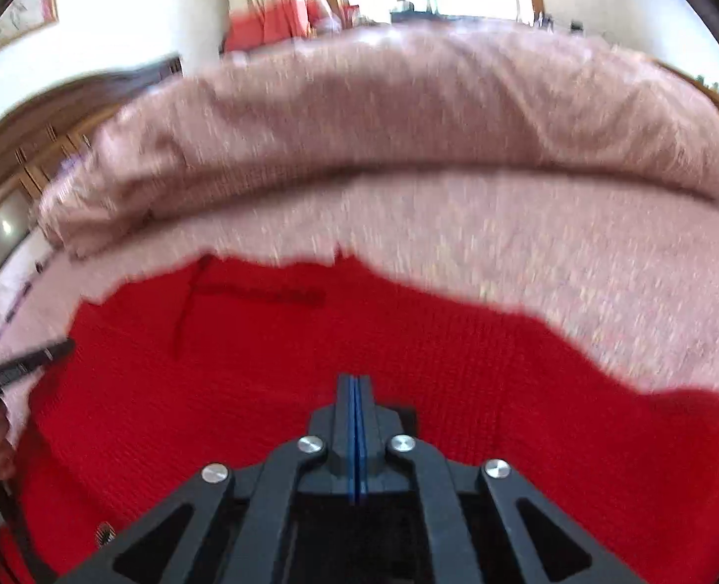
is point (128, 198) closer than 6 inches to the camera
No

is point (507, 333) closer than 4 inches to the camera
No

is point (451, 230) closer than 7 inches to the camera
No

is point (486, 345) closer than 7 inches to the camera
Yes

